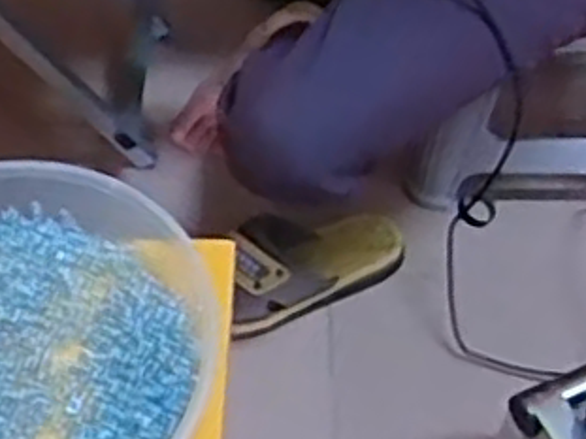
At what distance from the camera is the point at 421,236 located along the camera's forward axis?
1164 millimetres

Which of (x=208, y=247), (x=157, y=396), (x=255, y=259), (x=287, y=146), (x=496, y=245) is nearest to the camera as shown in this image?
(x=157, y=396)

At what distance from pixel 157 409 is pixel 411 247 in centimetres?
67.9

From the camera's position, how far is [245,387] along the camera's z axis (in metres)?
1.047

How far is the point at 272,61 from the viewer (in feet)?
2.753

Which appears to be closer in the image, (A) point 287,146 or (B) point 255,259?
(A) point 287,146

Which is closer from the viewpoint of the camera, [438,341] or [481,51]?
[481,51]

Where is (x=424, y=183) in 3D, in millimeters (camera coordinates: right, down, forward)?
(146, -40, 1173)

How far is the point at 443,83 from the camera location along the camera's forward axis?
876 millimetres

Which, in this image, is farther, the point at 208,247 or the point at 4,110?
the point at 4,110

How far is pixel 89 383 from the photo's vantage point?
1.725 ft

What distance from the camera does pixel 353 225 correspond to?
45.64 inches

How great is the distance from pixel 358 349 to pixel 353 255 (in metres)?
0.105

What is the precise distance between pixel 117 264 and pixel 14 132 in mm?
800

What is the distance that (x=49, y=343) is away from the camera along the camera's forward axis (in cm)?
54.5

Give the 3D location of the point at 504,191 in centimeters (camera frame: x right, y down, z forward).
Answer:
(23.9, -3.2, 119.7)

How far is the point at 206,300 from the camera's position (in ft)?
1.769

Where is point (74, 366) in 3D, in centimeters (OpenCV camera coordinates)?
(-11.3, 7.6, 53.6)

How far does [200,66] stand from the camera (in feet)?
4.421

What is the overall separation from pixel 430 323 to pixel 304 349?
0.146 metres

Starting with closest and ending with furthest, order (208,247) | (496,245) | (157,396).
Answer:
(157,396) → (208,247) → (496,245)

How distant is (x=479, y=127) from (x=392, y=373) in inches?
10.92
